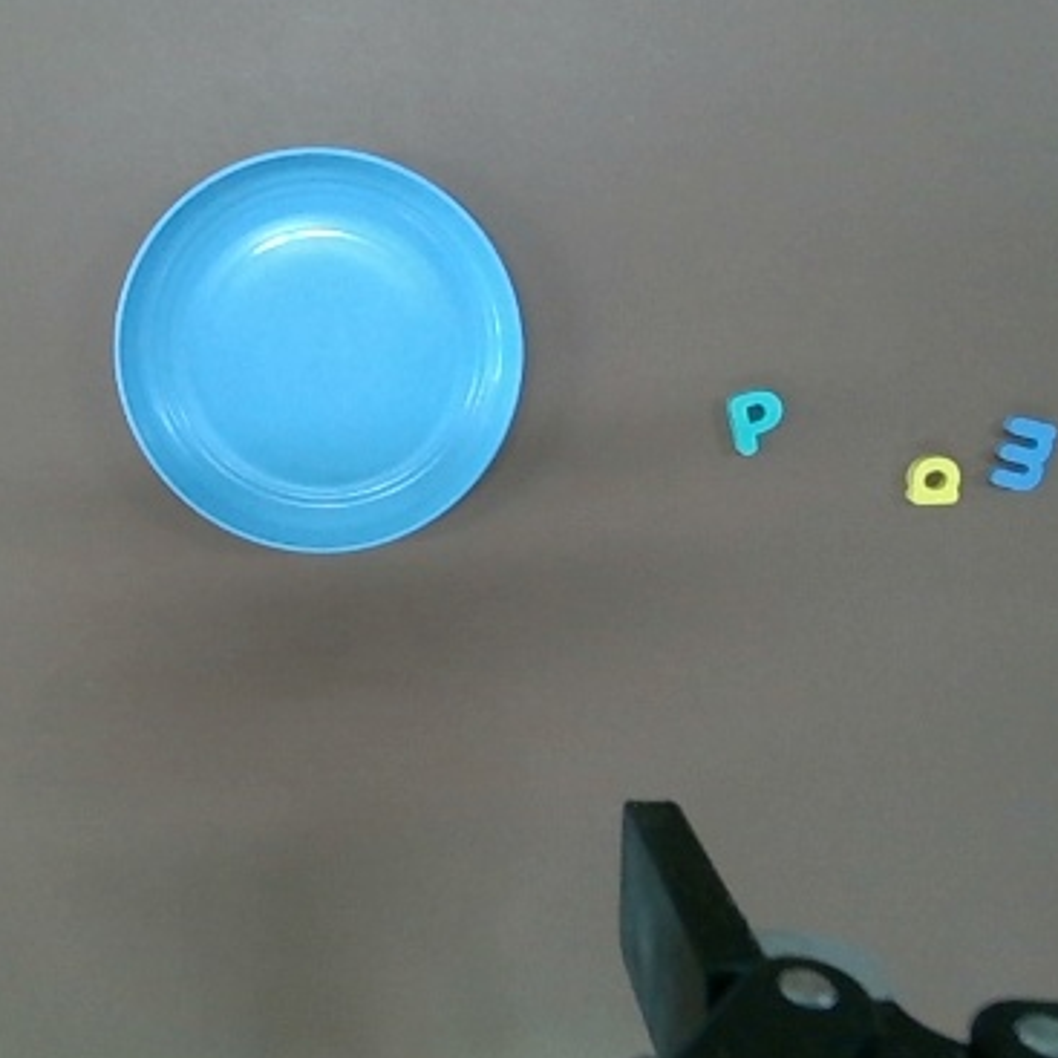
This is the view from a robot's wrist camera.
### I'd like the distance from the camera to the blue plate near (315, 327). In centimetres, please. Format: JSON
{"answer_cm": 55.5}

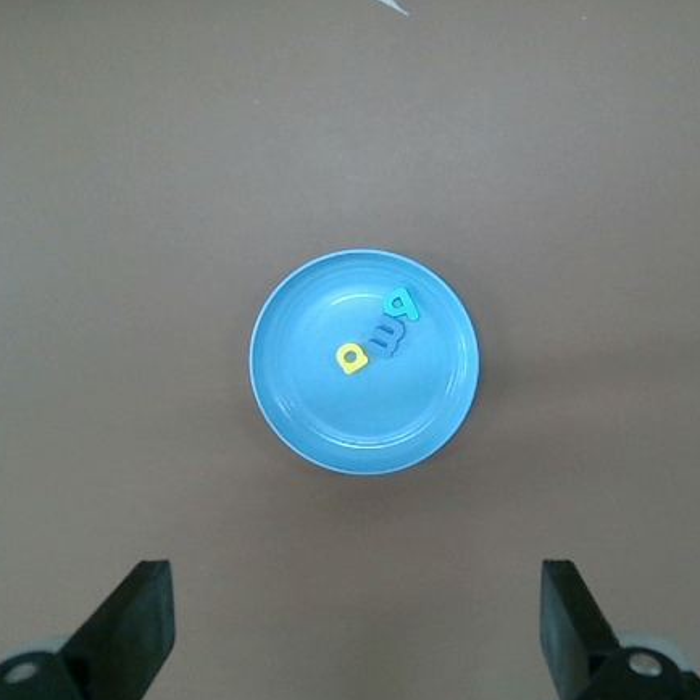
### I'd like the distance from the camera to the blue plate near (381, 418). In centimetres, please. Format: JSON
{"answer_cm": 56.1}

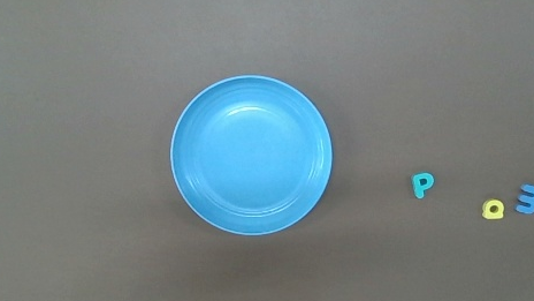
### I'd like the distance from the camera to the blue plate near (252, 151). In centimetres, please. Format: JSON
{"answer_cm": 56.3}

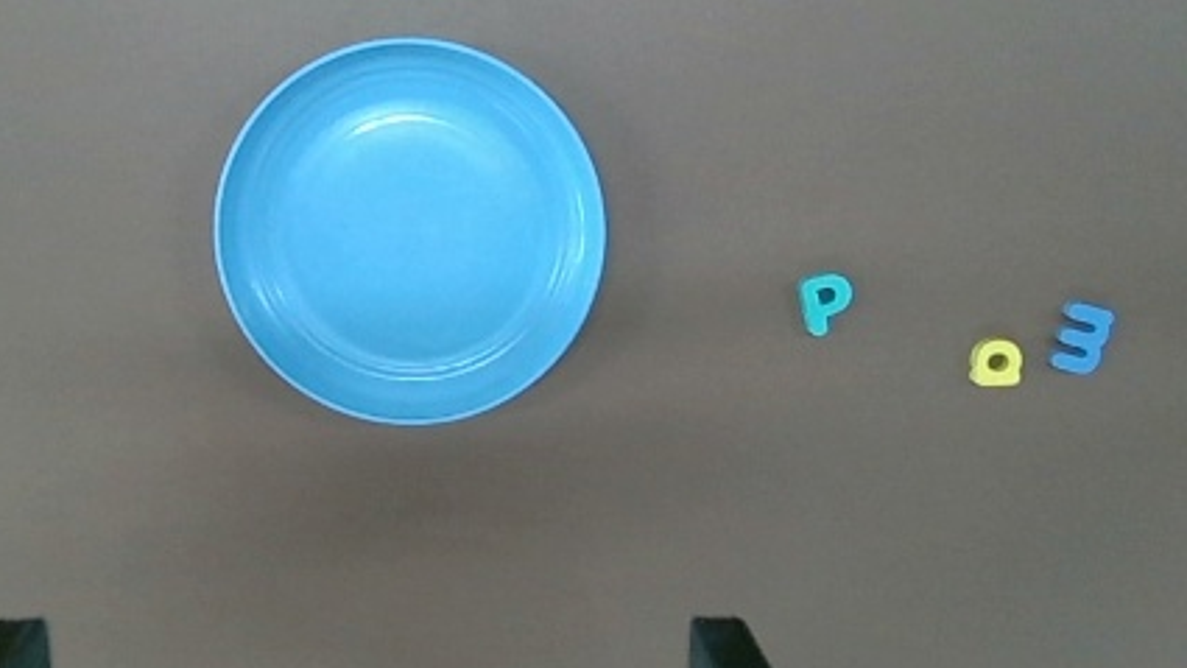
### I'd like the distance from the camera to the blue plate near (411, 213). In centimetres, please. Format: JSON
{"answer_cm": 56.3}

